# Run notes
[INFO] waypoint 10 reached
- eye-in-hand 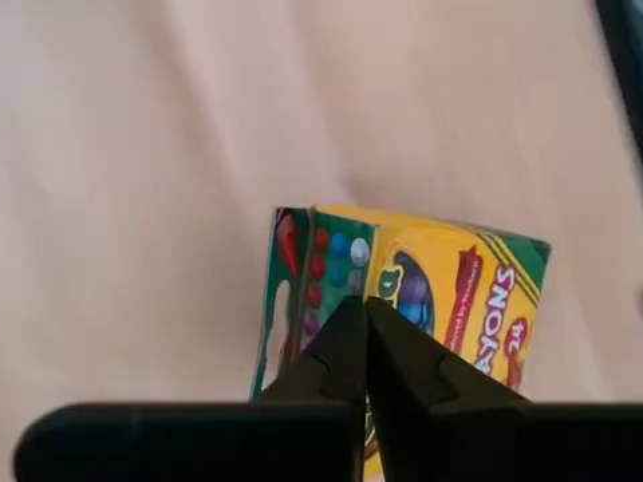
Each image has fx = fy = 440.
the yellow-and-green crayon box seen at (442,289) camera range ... 12.6 centimetres.
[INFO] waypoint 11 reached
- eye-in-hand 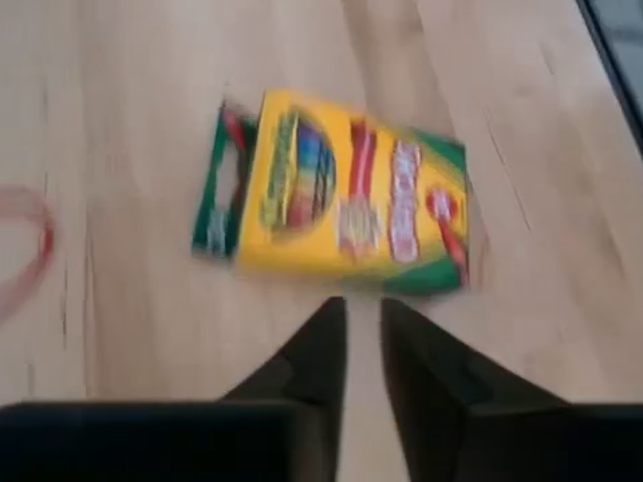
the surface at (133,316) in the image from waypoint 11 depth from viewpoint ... 16.1 centimetres.
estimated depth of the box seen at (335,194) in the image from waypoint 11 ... 17.0 centimetres.
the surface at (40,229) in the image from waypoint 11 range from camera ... 16.1 centimetres.
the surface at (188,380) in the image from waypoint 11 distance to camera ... 16.0 centimetres.
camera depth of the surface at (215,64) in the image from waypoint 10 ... 16.7 centimetres.
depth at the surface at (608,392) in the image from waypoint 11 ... 21.6 centimetres.
